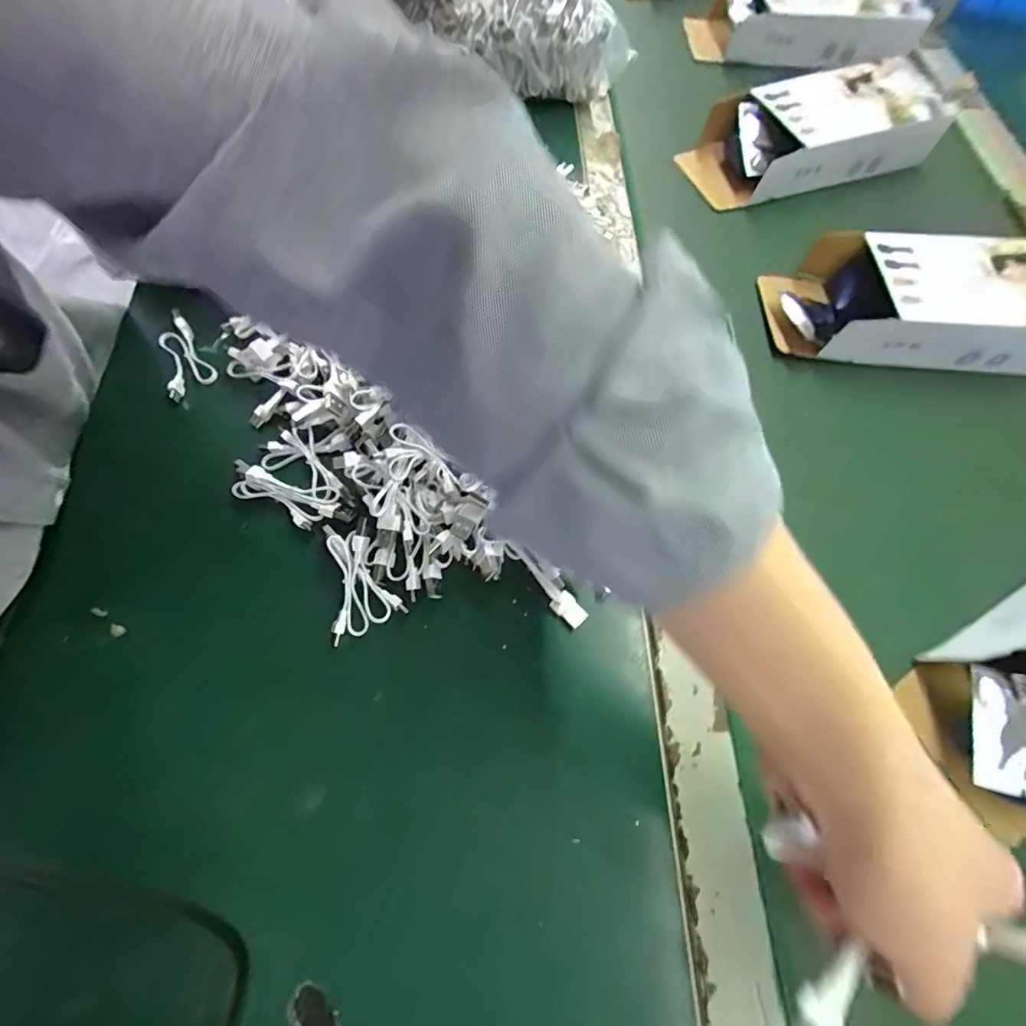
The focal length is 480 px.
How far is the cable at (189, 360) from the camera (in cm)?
37.2
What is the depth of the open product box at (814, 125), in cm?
48.7
